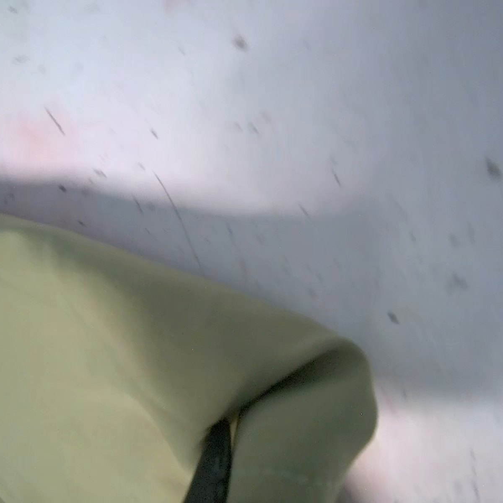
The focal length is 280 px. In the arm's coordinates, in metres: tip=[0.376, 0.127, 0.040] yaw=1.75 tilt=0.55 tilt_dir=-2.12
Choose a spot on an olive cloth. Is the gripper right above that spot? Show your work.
Olive cloth: pixel (47, 348)
Going straight down, the gripper lands at: (259, 387)
Gap right in the picture: about -0.117 m
Gap up in the picture: about 0.001 m
Picture right, in the arm's axes = (cos(yaw), sin(yaw)) = (cos(1.75), sin(1.75)) = (-0.178, 0.984)
Picture up, in the arm's axes = (-sin(yaw), cos(yaw)) = (-0.984, -0.178)
Move = gap right * picture right + gap up * picture up = -0.117 * (-0.178, 0.984) + 0.001 * (-0.984, -0.178) = (0.020, -0.115) m
Target = tip + move = (0.376, 0.127) + (0.020, -0.115) = (0.396, 0.012) m
Distance to move = sqrt(0.020^2 + (-0.115)^2) = 0.117 m
Lined up (within 0.02 m)? 0.117 >= 0.02, so no
